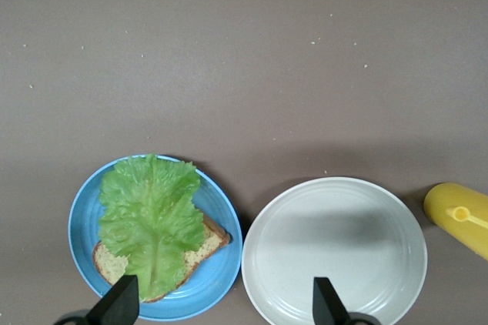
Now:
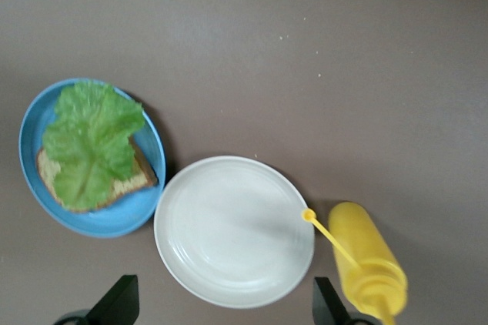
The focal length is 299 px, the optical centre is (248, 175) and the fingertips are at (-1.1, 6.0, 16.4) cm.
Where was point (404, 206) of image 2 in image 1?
out of view
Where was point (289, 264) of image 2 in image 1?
[400, 271]
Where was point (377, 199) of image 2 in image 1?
[469, 170]
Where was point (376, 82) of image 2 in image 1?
[428, 52]
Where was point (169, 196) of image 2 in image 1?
[251, 249]
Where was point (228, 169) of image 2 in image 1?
[301, 196]
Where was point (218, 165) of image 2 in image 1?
[291, 196]
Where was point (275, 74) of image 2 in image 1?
[318, 81]
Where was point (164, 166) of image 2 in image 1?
[236, 218]
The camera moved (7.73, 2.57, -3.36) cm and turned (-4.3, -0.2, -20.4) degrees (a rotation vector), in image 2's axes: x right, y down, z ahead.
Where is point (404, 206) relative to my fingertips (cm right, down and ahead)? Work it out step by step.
In image 1: out of view, so can't triangulate
Depth by eye ~ 34.8 cm
Right of the camera ~ 18.4 cm
Down from the camera ~ 3.7 cm
From the fingertips = (right, down, depth) - fingertips = (18.4, 3.7, 34.8) - (-1.1, 6.0, 16.4) = (19.5, -2.3, 18.4) cm
Would closing now pinch that exact spot? no
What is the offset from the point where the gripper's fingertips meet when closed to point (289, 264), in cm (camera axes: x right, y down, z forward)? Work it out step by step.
In image 1: (400, 271)
Lens distortion: small
Without the rotation = (400, 271) rotated by (4.3, 0.2, 20.4) degrees = (359, 293)
Parallax in x = 359 - 289 = 70 px
Pixels from centre = 359 - 248 = 111 px
Depth = (focal length * move right - pixels from centre * move ahead) / parallax = (299 * 7.73 - 111 * (-3.36)) / 70 = (2311.27 - (-372.96)) / 70 = 2684.23 / 70 = 38.3 cm
Right of the camera ~ 5.4 cm
Down from the camera ~ 11.5 cm
From the fingertips = (right, down, depth) - fingertips = (5.4, 11.5, 38.3) - (-1.1, 6.0, 16.4) = (6.5, 5.5, 21.9) cm
Would closing now pinch that exact spot? no
